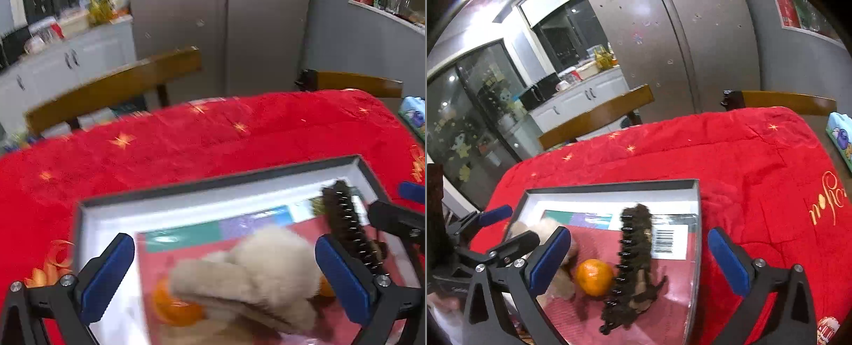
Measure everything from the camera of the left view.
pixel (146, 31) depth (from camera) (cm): 78.2
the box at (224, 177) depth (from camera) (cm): 18.8
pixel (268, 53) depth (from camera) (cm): 99.2
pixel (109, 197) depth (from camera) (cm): 17.2
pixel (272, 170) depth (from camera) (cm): 19.2
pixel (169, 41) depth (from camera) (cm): 84.9
